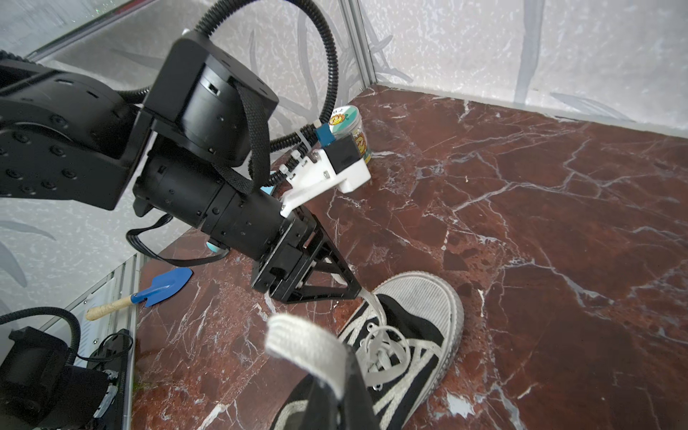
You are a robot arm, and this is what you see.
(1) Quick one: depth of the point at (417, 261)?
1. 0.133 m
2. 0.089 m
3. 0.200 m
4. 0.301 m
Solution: 4
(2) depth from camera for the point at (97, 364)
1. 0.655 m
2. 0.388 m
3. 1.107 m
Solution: 2
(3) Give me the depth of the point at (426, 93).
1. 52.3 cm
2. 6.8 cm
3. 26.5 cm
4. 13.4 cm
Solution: 1
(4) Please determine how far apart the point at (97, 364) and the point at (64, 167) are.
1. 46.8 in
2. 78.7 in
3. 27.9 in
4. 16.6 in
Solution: 4
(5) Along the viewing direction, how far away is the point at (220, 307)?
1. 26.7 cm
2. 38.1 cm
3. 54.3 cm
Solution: 2
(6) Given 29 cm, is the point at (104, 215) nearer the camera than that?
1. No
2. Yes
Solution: 1
